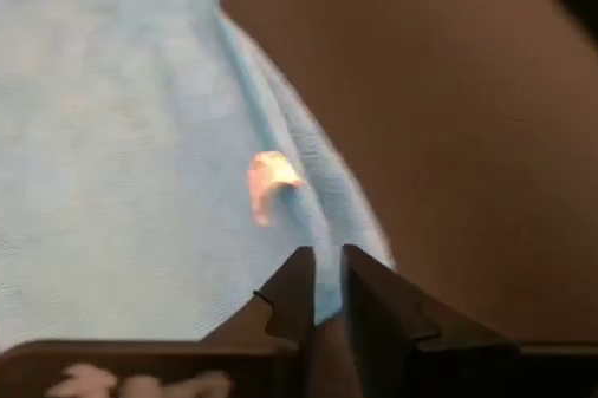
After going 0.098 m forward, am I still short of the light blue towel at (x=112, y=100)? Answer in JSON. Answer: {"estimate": true}
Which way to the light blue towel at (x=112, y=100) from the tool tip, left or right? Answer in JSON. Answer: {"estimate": "left"}
